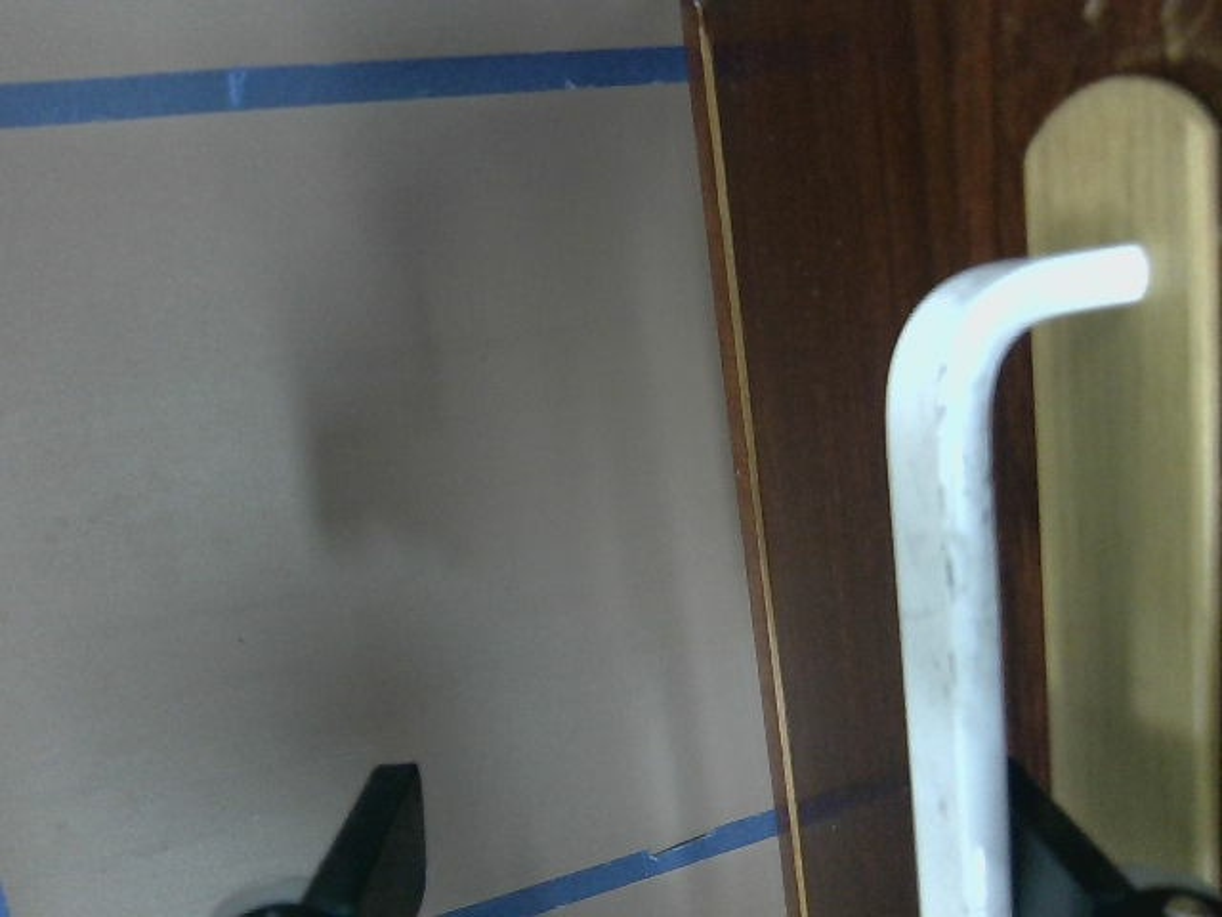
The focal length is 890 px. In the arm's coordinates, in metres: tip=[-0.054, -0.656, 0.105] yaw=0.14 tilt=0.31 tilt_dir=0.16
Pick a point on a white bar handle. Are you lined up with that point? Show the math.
White bar handle: pixel (957, 339)
Spot straight below the gripper: (548, 618)
Gap right in the image ≈ 0.020 m
Gap up in the image ≈ 0.077 m
Image right, in the arm's axes = (cos(yaw), sin(yaw)) = (cos(0.14), sin(0.14)) = (0.990, 0.140)
Image up, in the arm's axes = (-sin(yaw), cos(yaw)) = (-0.140, 0.990)
Move = gap right · image right + gap up · image up = 0.020 · (0.990, 0.140) + 0.077 · (-0.140, 0.990) = (0.009, 0.079) m
Goal = tip + move = (-0.054, -0.656) + (0.009, 0.079) = (-0.045, -0.577) m
Distance to move = √(0.009² + 0.079²) = 0.080 m
Lined up (within 0.02 m)? 0.080 ≥ 0.02, so no
